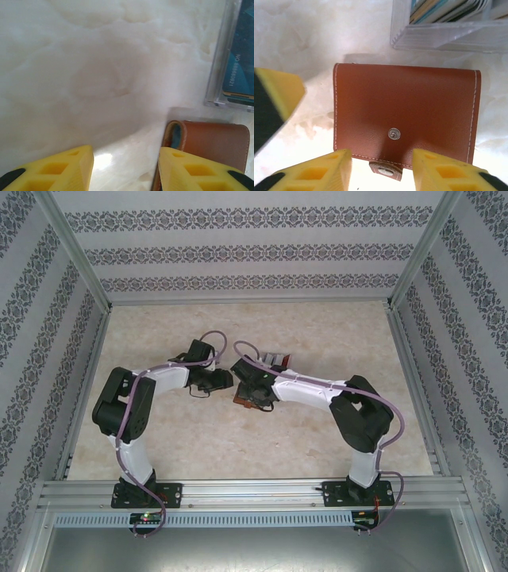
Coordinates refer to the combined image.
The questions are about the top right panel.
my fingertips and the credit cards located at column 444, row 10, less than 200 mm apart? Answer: yes
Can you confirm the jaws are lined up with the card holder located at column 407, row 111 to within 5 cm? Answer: yes
